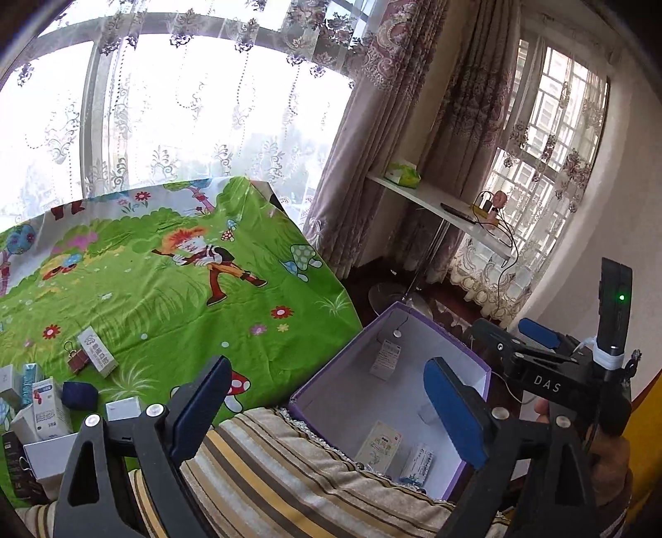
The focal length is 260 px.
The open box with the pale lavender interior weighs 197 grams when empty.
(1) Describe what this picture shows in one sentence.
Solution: Black grippers with blue pads are held over a striped fabric surface, with a cartoon-printed green cloth holding small boxes on the left, an open box with a few items inside on the right, and curtained windows behind.
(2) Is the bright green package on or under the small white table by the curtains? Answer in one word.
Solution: On
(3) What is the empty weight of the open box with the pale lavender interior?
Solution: 197 grams
(4) how far past the striped cushion located at [290, 467] is the green cartoon cloth located at [174, 299], depth-wise
Report lengths in centimetres.
Solution: 19.1
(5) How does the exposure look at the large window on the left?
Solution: Very bright, overexposed
